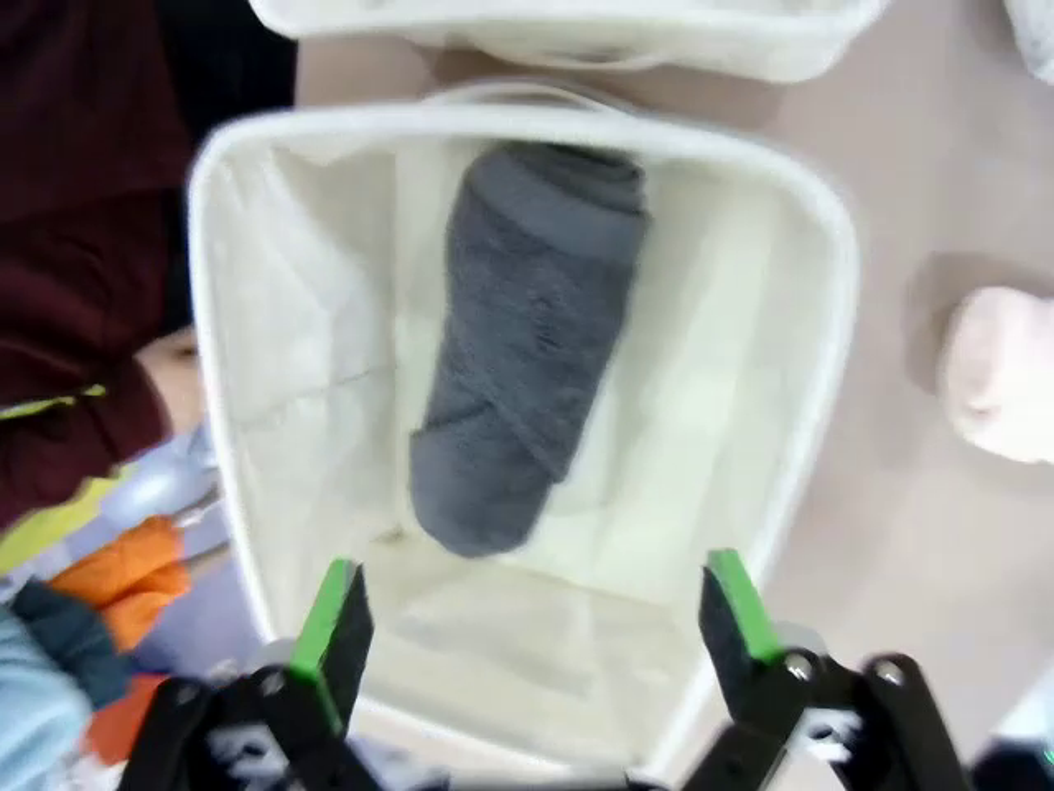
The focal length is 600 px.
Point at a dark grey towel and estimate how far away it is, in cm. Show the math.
Location: (527, 345)
Edges: (443, 332), (603, 370)
Apparent span = √((603 − 443)² + (370 − 332)²) = 164 px
True span ≈ 7.2 cm
Depth = focal length × true span / apparent span = 600 × 7.2 / 164 = 26.3 cm
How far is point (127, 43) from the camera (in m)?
0.29
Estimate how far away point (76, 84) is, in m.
0.26
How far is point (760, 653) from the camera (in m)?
0.10
